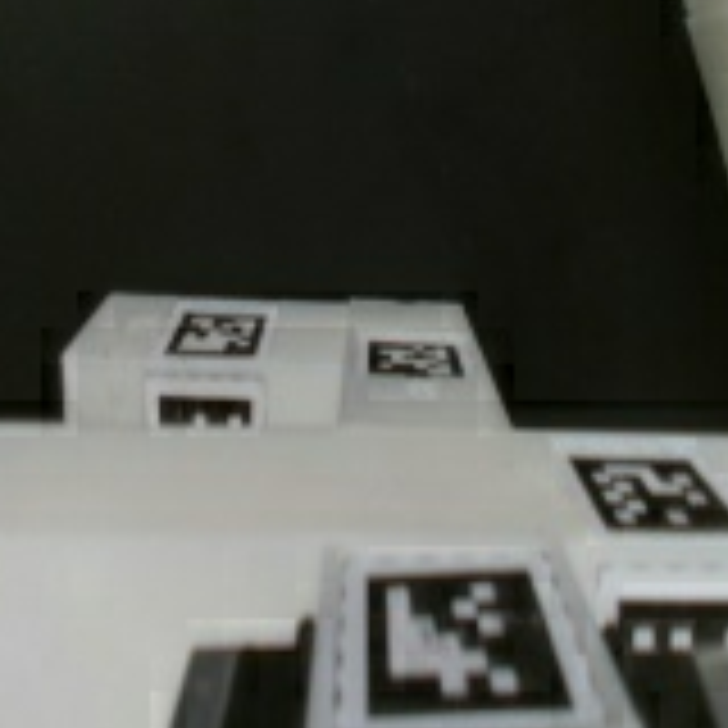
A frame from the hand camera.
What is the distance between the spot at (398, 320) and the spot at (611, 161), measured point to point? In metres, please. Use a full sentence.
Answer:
The vector from the spot at (398, 320) to the spot at (611, 161) has a length of 0.068 metres.
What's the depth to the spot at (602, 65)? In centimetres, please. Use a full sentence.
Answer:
Seen from the camera, the spot at (602, 65) lies at a depth of 18.1 centimetres.
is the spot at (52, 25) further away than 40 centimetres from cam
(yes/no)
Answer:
no
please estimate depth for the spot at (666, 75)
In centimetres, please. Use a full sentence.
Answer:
The spot at (666, 75) lies at roughly 18.1 centimetres from the camera.
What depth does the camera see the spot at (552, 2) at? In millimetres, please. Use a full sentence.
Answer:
The spot at (552, 2) appears at a camera distance of 179 millimetres.
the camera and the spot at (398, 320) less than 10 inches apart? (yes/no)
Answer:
yes
